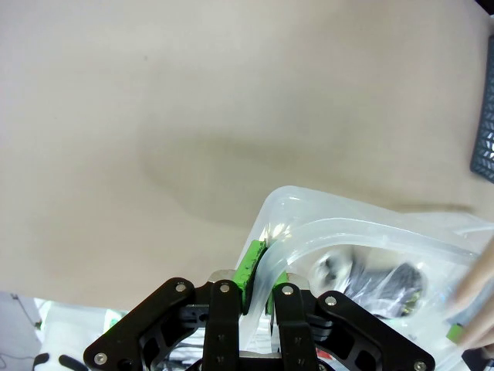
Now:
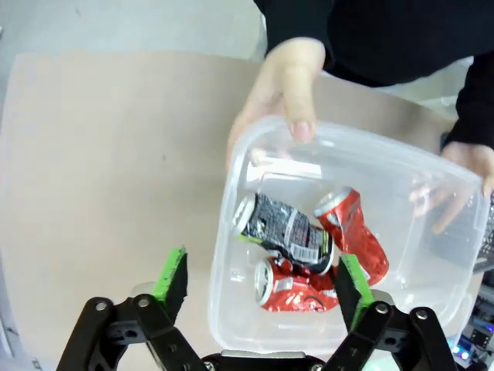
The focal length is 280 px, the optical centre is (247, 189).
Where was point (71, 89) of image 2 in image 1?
out of view
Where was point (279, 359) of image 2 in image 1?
on the gripper
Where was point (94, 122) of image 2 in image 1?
out of view
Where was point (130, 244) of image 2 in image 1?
[89, 102]
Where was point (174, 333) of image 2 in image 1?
on the gripper
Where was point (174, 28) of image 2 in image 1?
out of view
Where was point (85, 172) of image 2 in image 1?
[40, 9]
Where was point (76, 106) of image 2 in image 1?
out of view
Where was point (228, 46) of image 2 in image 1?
out of view
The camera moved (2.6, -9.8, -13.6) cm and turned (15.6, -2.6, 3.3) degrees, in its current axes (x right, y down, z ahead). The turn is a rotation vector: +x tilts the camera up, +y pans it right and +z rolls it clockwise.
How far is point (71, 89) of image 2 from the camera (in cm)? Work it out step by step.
Match in image 1: out of view, so can't triangulate
Depth ≈ 37.2 cm
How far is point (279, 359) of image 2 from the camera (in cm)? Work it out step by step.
Match in image 1: it moves with the camera, so can't triangulate
Depth ≈ 7.5 cm
